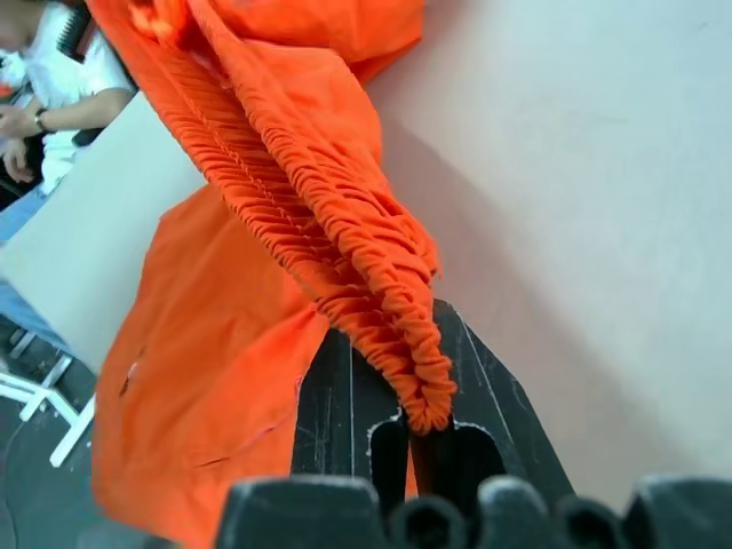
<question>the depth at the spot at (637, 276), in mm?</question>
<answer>173</answer>
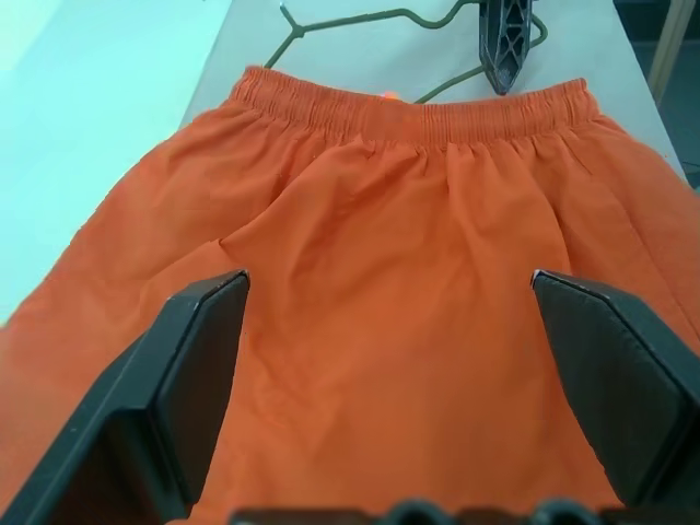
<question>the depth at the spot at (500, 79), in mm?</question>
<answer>282</answer>
